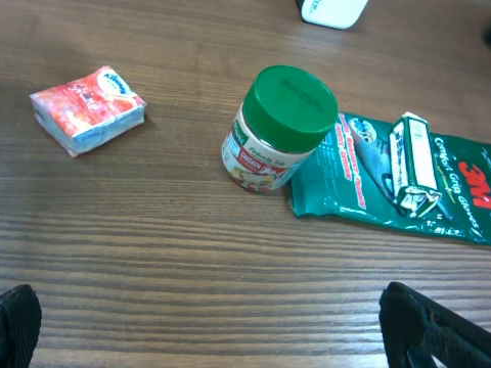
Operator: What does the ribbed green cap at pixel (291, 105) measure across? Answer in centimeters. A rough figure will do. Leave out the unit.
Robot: 6
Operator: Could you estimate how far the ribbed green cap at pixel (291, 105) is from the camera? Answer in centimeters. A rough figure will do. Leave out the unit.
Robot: 23
